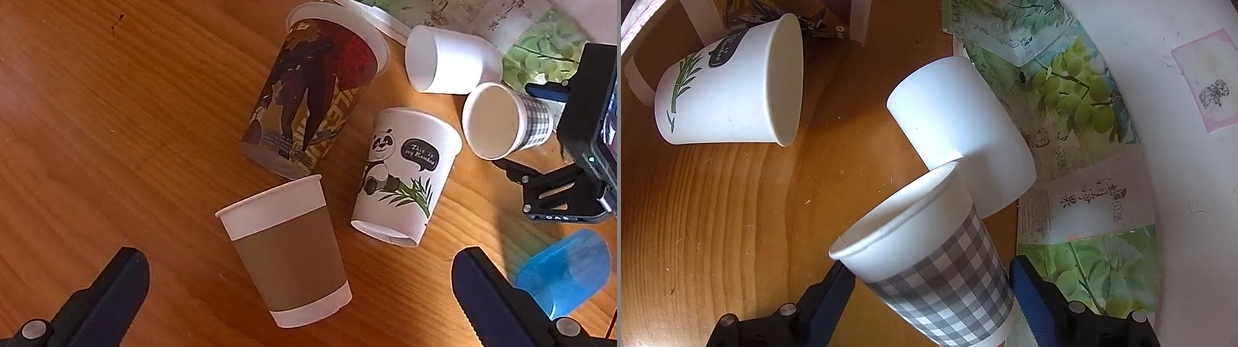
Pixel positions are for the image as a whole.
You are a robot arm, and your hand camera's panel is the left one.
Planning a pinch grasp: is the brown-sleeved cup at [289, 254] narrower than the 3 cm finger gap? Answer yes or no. No
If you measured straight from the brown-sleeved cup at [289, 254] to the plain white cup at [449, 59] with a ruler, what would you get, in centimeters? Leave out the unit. 22
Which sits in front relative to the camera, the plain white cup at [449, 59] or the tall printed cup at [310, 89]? tall printed cup
